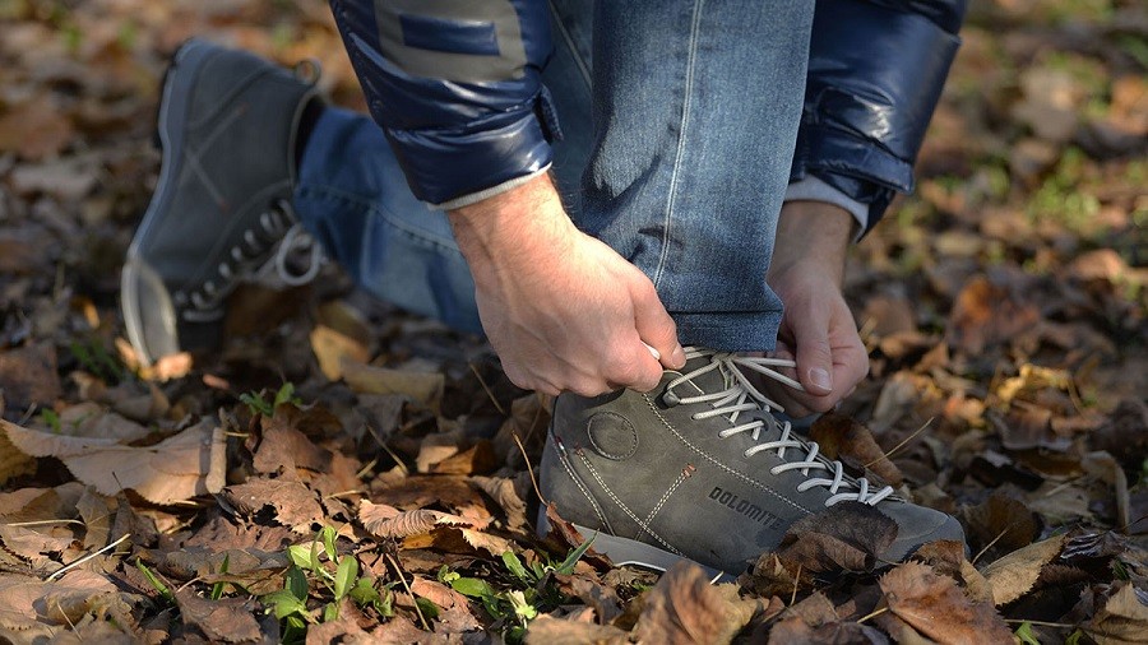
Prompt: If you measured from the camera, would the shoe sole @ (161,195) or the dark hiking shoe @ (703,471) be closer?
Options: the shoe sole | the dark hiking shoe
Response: the dark hiking shoe

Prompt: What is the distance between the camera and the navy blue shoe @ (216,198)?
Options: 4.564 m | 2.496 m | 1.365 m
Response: 1.365 m

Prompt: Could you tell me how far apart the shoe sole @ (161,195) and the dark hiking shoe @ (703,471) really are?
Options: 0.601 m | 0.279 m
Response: 0.601 m

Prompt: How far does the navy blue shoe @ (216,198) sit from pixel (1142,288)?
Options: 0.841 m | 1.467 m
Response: 0.841 m

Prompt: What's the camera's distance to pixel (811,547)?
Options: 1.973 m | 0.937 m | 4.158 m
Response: 0.937 m

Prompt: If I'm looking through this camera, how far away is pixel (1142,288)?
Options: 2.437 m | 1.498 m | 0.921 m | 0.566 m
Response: 1.498 m

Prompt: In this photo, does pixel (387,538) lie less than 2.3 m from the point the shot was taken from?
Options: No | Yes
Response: Yes

